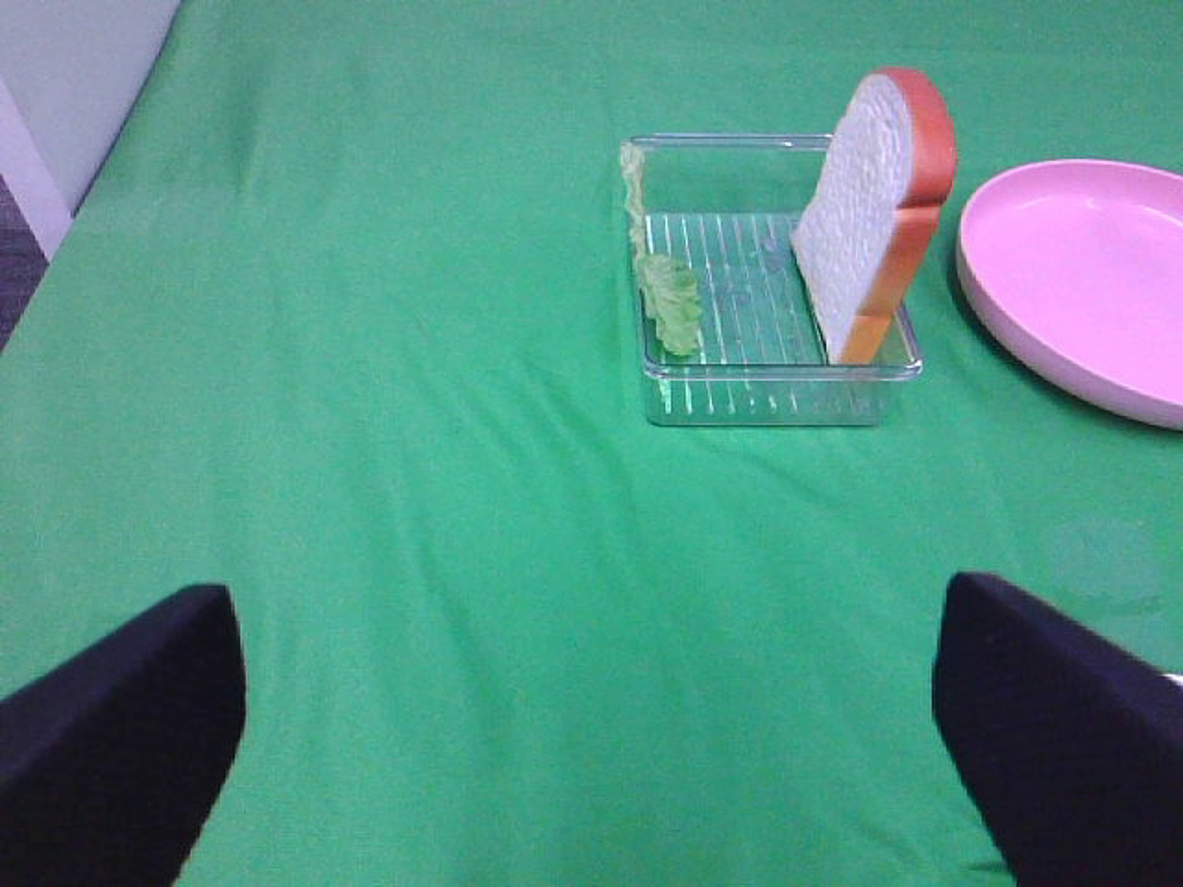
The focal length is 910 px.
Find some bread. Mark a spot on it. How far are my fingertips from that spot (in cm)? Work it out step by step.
Where the fingertips would meet: at (587, 643), depth ≈ 12.1 cm
Bread: at (869, 220), depth ≈ 44.5 cm
Forward = object depth − fingertip depth = 44.5 − 12.1 = 32.4 cm
Right of the fingertips ≈ 13.7 cm
Down from the fingertips ≈ -12.0 cm
Total distance = √(forward² + right² + down²) = √(32.4² + 13.7² + (-12.0)²) = 37.2 cm
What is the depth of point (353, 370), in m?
0.483
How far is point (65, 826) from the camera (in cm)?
8.2
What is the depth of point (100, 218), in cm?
55.3
